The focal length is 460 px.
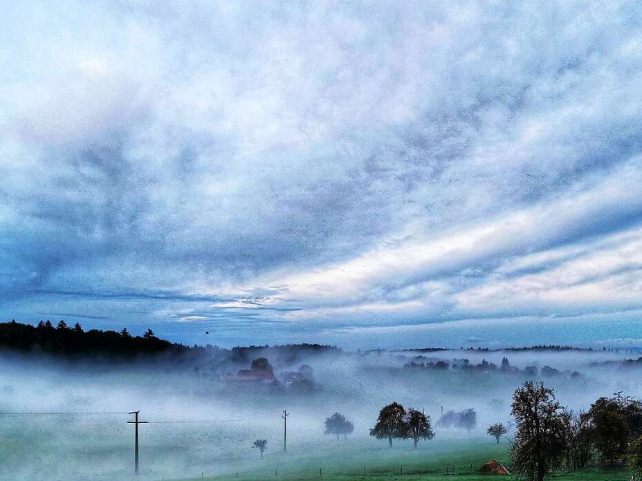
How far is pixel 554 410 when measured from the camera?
197ft

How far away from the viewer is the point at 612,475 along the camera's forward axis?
7422 centimetres

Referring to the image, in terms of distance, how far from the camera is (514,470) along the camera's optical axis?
59.2 m

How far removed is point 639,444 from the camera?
5938cm

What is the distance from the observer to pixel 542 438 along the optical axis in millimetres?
58616

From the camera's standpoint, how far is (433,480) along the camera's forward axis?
75.3 meters

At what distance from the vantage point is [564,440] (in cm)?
5961

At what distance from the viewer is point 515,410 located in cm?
6022

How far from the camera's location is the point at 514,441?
63672 millimetres

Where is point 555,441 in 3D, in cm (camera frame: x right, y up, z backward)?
(2994, -2582, -5855)
